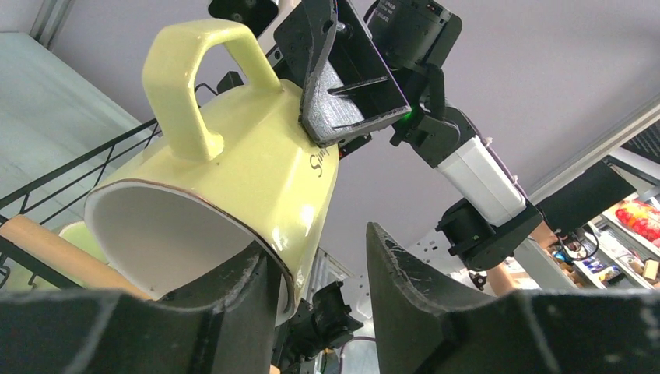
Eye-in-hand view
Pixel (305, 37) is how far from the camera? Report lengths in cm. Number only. 20.9
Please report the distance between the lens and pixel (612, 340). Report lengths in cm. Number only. 3.1
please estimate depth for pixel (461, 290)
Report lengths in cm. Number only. 7.3
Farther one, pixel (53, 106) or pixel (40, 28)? pixel (40, 28)
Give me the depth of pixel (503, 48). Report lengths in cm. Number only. 66.5
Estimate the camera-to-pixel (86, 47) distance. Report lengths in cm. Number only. 71.8
